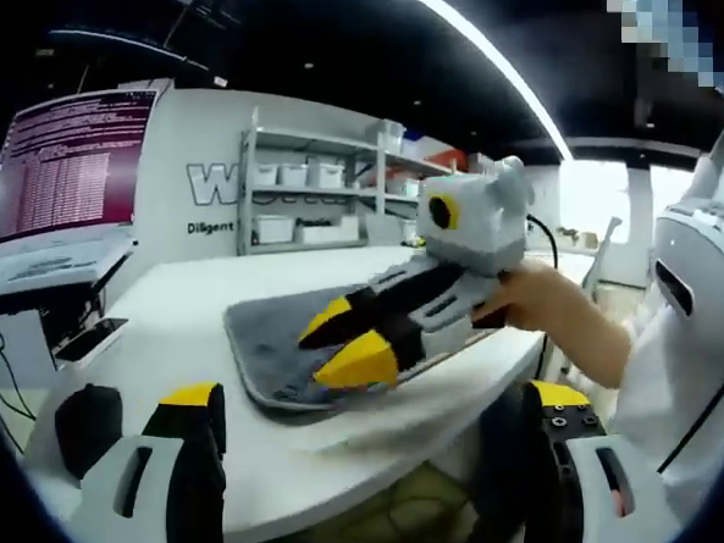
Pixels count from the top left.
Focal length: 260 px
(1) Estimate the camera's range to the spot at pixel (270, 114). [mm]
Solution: ~2596 millimeters
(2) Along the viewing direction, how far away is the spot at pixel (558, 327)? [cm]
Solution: ~17.5 centimeters
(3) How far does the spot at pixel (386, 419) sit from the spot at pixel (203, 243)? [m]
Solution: ~2.868 meters
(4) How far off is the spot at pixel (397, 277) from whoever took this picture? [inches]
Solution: ~8.4 inches
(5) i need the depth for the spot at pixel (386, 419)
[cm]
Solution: ~16.8 centimeters
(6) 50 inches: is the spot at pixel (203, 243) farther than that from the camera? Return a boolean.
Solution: True
